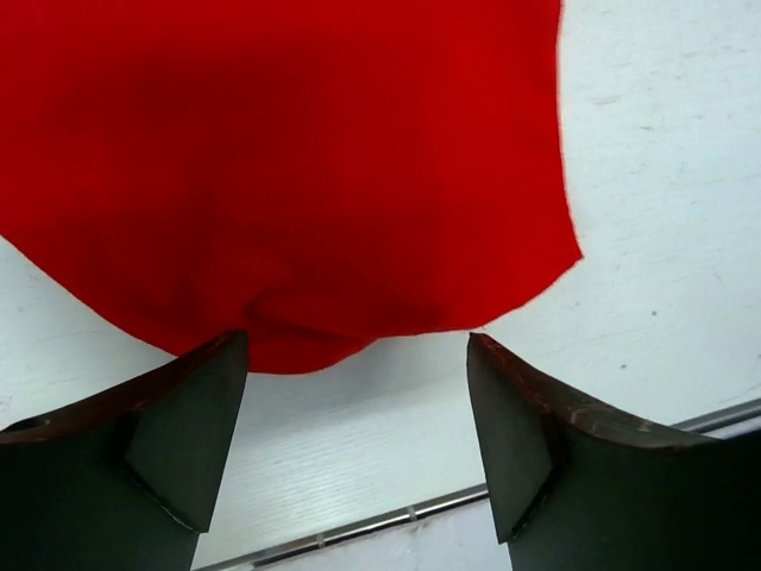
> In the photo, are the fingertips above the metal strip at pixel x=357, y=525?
yes
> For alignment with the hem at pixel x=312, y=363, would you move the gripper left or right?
left
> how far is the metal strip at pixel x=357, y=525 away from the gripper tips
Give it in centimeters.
16.0 cm
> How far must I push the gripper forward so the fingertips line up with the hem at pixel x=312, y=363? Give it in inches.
0.5 in
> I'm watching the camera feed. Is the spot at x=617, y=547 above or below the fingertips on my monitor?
below
